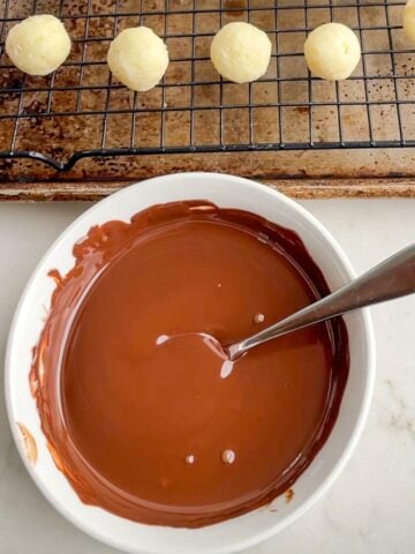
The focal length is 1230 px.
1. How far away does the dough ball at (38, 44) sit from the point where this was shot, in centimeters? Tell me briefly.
52.9 cm.
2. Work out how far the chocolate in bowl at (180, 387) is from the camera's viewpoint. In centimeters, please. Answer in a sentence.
That's 50.5 cm.
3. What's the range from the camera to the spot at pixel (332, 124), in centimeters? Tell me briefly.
Approximately 54.8 cm.
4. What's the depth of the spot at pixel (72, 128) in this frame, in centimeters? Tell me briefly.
About 55.4 cm from the camera.
